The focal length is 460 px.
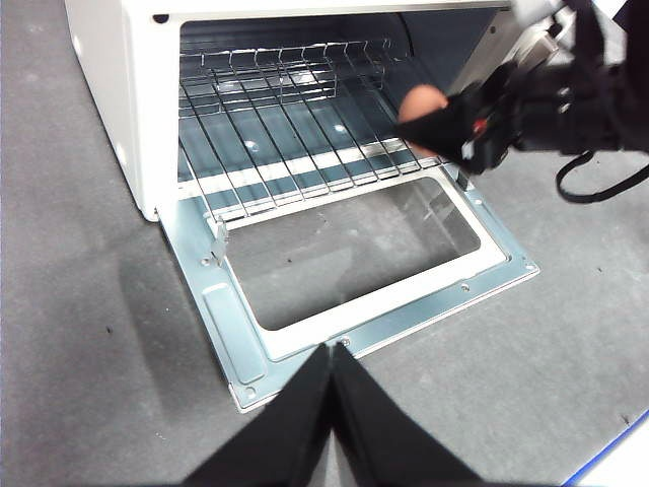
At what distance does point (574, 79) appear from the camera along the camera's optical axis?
31.0 centimetres

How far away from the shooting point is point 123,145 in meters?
0.332

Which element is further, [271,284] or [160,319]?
[271,284]

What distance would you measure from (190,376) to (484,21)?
35.9cm

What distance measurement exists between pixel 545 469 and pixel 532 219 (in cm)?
26.5

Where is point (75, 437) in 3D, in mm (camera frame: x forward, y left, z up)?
(286, 159, -120)

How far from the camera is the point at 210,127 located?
1.451ft

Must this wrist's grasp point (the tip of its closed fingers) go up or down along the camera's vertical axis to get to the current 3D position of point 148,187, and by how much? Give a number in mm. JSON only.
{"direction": "up", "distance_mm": 69}

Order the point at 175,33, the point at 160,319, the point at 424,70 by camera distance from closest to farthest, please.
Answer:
the point at 175,33 → the point at 160,319 → the point at 424,70

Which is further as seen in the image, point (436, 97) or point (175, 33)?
point (436, 97)

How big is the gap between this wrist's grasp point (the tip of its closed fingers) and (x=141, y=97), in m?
0.199

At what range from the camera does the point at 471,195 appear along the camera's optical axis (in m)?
0.460

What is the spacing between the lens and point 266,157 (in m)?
0.441

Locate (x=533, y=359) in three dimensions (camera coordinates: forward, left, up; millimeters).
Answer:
(418, -182, -105)

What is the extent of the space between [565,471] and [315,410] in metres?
0.367

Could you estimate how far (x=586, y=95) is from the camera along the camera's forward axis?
0.306 metres

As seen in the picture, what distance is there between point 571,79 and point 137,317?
345 millimetres

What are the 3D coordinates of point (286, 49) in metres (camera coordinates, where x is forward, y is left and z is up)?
(0.498, 0.049, 0.210)

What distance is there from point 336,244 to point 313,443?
336mm

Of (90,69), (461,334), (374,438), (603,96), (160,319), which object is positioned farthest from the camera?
(461,334)

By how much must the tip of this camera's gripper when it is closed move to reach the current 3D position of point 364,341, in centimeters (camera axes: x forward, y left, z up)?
(21.1, -2.2, -4.1)

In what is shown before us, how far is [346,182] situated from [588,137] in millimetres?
194

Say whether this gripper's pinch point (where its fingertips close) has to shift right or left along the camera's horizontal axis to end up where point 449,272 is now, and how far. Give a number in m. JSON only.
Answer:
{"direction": "right", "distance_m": 0.099}

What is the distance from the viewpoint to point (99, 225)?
1.201 feet

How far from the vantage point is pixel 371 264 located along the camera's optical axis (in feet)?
1.388

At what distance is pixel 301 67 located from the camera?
0.507 meters

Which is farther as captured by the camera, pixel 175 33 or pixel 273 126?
pixel 273 126
